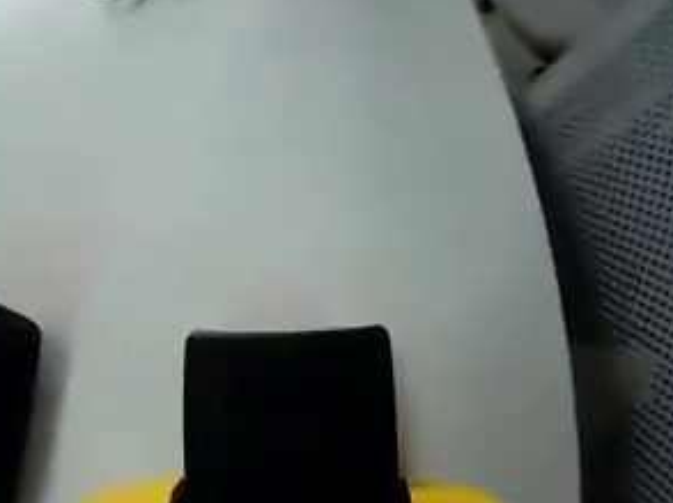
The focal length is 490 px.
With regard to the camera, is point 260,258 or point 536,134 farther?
point 536,134

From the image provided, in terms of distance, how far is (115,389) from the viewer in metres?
0.129

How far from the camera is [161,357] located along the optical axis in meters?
0.135

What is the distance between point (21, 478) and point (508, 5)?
82.0cm

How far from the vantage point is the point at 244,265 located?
151 millimetres

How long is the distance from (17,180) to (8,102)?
49 mm

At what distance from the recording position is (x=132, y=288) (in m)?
0.143

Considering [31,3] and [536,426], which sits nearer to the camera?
[536,426]

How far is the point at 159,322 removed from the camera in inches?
5.50

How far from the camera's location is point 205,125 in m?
0.174

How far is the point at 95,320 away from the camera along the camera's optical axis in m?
0.138

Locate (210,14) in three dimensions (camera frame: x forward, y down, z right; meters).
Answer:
(0.204, -0.112, -0.057)

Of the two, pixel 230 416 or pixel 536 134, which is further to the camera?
pixel 536 134

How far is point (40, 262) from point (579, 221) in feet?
0.654

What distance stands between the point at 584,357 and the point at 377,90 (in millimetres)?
131

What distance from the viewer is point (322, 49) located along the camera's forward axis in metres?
0.197

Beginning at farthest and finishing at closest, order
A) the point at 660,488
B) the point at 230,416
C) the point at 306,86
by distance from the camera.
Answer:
the point at 306,86 > the point at 660,488 > the point at 230,416

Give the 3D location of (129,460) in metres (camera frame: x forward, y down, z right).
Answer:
(0.121, 0.061, -0.058)

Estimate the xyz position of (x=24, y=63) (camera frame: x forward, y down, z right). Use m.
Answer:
(0.185, -0.091, -0.148)

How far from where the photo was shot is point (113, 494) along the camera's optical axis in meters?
0.086

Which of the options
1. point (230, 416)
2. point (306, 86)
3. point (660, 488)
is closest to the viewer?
point (230, 416)

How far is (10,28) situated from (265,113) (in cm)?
16.3

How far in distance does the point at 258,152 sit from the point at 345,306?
64 mm
